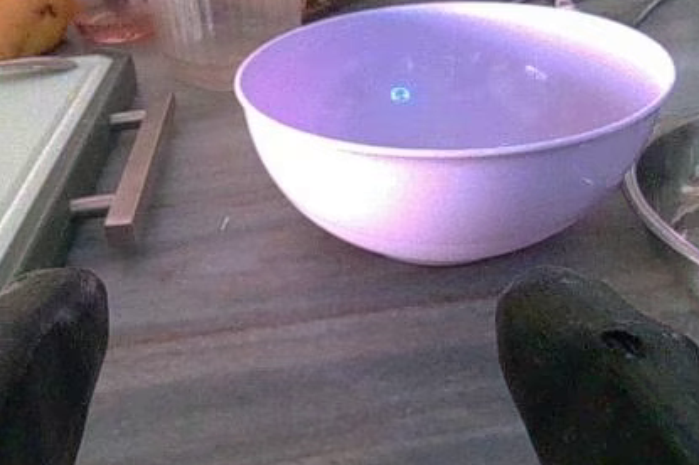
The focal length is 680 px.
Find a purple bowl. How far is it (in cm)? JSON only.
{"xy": [452, 117], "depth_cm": 26.5}
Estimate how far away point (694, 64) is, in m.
0.352
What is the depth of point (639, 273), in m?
0.216
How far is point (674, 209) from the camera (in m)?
0.226
